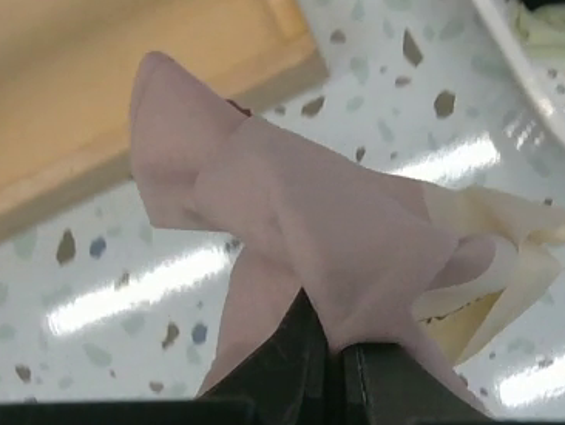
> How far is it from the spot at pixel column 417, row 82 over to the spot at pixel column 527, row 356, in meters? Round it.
Approximately 0.20 m.
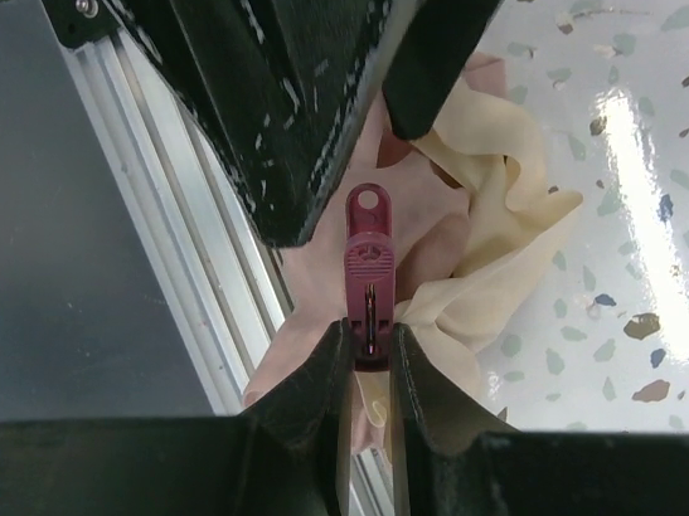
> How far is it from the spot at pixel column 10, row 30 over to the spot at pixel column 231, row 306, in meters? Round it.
Approximately 0.25 m.
